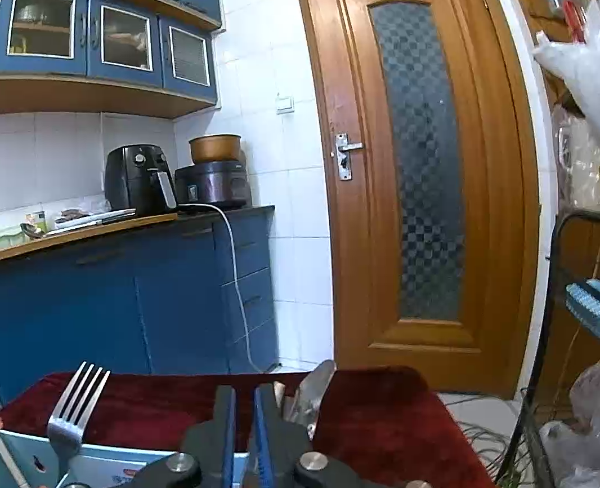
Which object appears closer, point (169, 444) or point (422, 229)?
point (169, 444)

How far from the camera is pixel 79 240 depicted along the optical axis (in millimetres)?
695

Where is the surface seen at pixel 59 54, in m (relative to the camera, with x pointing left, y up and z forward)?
(0.706, 0.660, 0.787)

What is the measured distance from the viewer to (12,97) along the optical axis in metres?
0.770

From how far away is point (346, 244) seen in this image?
1.334 m

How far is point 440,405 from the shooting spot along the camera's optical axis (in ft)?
1.091

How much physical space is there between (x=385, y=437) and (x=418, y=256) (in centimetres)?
105.5

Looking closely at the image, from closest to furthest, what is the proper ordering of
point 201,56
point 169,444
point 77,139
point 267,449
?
point 267,449
point 169,444
point 77,139
point 201,56

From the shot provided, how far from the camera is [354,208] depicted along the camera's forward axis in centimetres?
130.3

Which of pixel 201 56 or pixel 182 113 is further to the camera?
pixel 182 113

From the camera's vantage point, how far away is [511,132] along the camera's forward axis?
107.3 cm

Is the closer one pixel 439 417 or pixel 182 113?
pixel 439 417

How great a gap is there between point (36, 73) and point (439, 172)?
137.5cm

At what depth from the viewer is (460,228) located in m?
1.201

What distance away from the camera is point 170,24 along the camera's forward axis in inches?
48.44

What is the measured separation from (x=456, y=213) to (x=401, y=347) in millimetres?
570

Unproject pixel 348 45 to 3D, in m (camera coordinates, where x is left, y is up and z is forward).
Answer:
(-0.221, 0.791, 1.202)

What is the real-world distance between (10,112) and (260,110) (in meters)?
1.047

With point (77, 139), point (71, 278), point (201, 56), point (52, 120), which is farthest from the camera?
point (201, 56)

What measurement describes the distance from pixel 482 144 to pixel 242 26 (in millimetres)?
1177

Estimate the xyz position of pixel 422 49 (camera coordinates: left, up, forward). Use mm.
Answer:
(-500, 768, 1133)

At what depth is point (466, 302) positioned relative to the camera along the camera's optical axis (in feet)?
4.005

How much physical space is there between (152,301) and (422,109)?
45.18 inches
